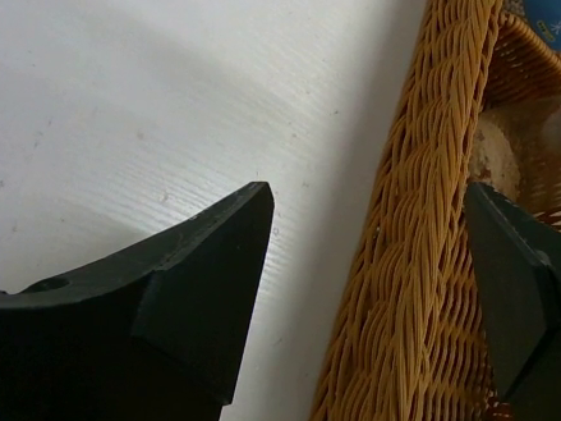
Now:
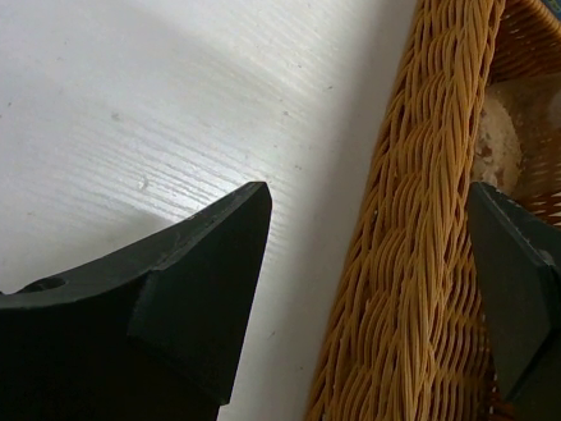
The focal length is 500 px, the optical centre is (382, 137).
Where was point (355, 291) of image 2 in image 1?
[358, 301]
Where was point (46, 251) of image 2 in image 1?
[76, 255]
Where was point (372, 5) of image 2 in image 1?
[376, 37]
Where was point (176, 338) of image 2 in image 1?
on the gripper
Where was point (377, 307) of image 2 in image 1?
[377, 316]
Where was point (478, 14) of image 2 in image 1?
[472, 43]
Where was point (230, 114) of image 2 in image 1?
[243, 135]
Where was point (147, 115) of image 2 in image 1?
[168, 135]
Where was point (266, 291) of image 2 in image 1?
[273, 300]
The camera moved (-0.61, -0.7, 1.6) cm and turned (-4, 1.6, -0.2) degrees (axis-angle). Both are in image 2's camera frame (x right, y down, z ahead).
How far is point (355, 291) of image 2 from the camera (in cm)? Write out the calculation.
In image 1: (358, 301)
Lens distortion: small
Corrected for the turn = (358, 301) rotated by (4, -1.6, 0.2) degrees = (344, 263)
Shift in y = 263 - 291 = -28 px
Pixels from centre = 263 - 137 = 126 px
Depth = (focal length * move down - pixels from centre * move ahead) / shift = (500 * (-0.7) - 126 * 1.6) / (-28) = (-350 - 201.6) / (-28) = -551.6 / (-28) = 19.7 cm
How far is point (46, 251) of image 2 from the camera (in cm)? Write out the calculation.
In image 1: (76, 255)
Lens distortion: small
Corrected for the turn = (76, 255) rotated by (4, -1.6, 0.2) degrees = (61, 219)
Shift in y = 219 - 251 = -32 px
Pixels from centre = 219 - 137 = 82 px
Depth = (focal length * move down - pixels from centre * move ahead) / shift = (500 * (-0.7) - 82 * 1.6) / (-32) = (-350 - 131.2) / (-32) = -481.2 / (-32) = 15.0 cm
